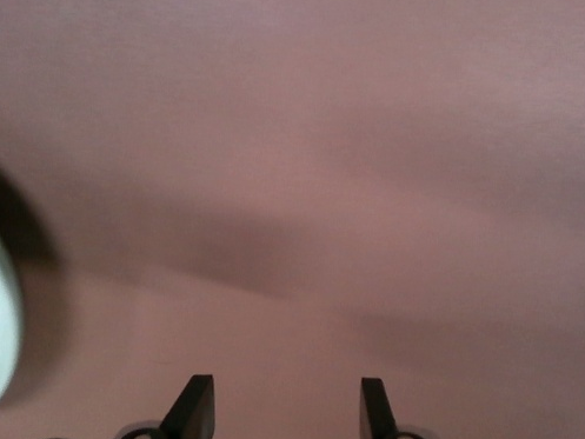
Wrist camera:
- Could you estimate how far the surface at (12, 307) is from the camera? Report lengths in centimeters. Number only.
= 22.8
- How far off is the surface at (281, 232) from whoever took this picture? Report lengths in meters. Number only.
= 0.232
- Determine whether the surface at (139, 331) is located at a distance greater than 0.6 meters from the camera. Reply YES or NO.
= NO.
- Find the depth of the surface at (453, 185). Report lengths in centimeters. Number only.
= 21.4
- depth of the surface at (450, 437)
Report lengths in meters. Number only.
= 0.263
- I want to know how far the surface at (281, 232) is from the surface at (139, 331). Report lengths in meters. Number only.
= 0.104
